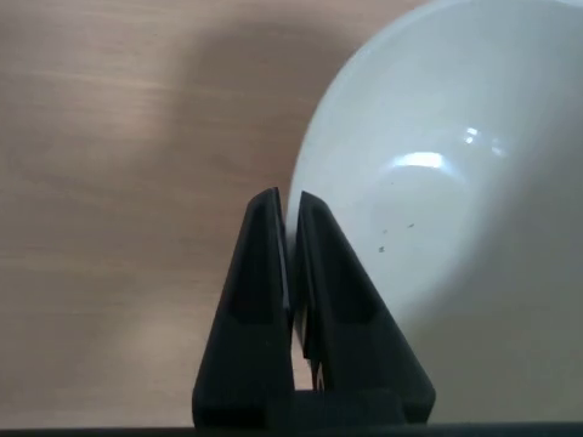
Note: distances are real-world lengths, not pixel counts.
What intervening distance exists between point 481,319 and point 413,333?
0.03 metres

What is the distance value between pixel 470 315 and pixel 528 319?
0.81 inches

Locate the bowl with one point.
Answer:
[502, 208]

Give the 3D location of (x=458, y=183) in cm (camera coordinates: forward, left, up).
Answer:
(17.4, -7.0, 1.5)

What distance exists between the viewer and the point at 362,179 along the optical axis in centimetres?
16.1

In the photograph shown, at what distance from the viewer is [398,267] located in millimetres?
170

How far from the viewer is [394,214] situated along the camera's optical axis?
6.65 inches

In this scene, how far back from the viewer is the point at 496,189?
0.17m

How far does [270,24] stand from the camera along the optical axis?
18.2 cm

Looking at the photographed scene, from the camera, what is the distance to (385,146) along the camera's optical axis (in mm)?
160

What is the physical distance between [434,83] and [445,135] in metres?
0.03

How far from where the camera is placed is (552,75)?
5.74 inches

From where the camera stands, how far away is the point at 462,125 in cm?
16.4

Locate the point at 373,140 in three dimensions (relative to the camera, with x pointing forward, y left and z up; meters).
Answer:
(0.155, -0.031, 0.030)

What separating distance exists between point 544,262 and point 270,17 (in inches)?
6.20
